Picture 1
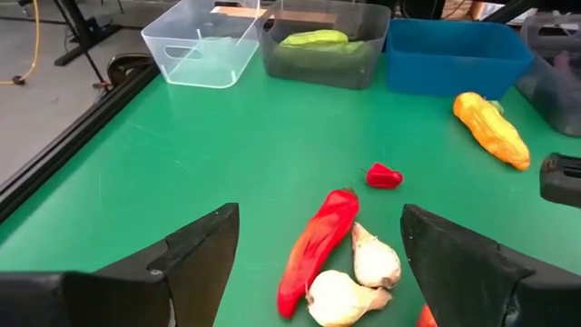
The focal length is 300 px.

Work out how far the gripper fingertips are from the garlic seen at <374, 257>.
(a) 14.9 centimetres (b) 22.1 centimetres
(a)
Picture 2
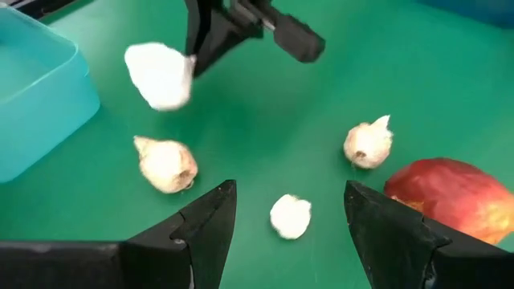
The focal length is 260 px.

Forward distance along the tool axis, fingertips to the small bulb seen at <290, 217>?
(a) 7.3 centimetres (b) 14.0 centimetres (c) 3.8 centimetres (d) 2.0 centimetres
(a)
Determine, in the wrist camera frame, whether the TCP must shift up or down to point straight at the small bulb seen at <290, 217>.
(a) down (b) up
(a)
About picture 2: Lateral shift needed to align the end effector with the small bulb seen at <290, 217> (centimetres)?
Right by 1.3 centimetres
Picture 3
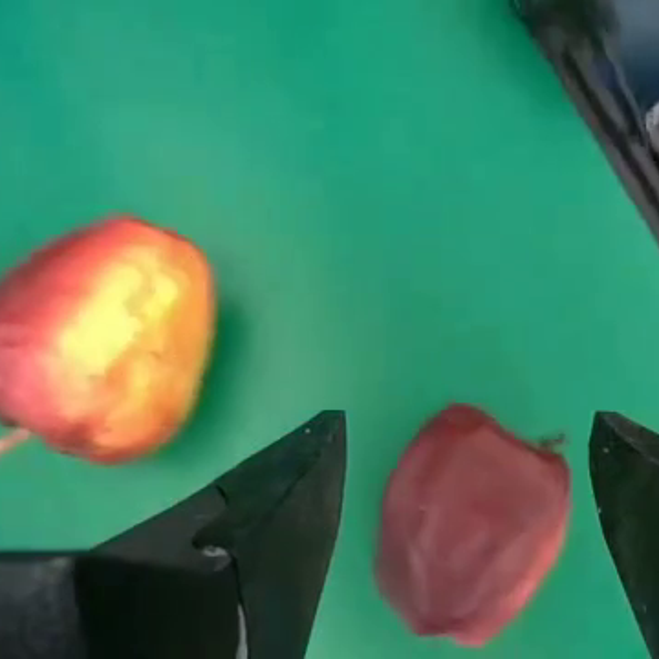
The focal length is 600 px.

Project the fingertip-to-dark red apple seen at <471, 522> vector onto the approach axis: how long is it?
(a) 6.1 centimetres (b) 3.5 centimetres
(a)
